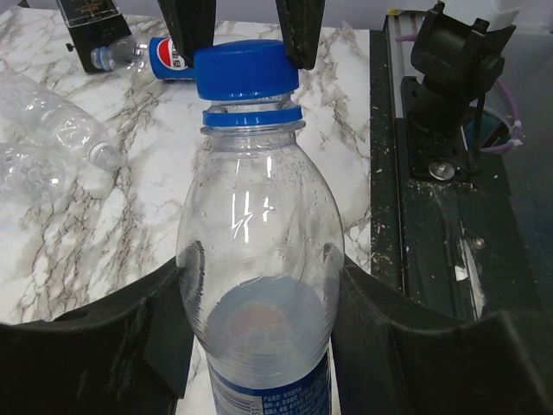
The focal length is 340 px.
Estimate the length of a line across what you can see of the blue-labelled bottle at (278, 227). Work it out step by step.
Actual span ≈ 5.3 cm
Opposite edges: (180, 227), (340, 227)
Span in pixels = 340 − 180 = 160 px
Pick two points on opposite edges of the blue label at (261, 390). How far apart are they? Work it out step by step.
Actual span ≈ 4.4 cm
Opposite edges: (213, 395), (330, 384)
Span in pixels = √((330 − 213)² + (395 − 384)²) = 118 px
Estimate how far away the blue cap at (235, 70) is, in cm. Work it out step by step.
Actual span ≈ 2.6 cm
Opposite edges: (195, 76), (291, 64)
Span in pixels = √((291 − 195)² + (76 − 64)²) = 97 px
Distance = focal length × actual span ÷ span in pixels = 340 × 2.6 ÷ 97 = 9.1 cm
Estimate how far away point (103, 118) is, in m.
0.474
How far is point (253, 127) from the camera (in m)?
0.092
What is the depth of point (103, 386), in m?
0.063
